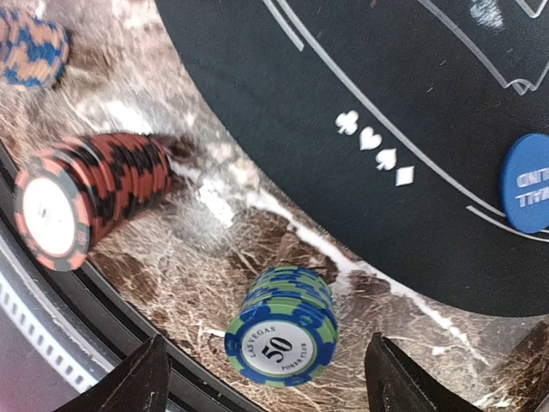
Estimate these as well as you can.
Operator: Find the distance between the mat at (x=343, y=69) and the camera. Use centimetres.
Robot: 11 centimetres
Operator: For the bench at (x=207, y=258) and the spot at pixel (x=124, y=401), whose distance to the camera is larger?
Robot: the bench at (x=207, y=258)
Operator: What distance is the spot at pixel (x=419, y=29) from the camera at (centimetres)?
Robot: 10 centimetres
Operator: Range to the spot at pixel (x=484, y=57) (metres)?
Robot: 0.09 metres
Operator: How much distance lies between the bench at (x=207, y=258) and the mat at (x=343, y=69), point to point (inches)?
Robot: 4 inches
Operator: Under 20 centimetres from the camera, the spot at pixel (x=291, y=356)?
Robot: yes
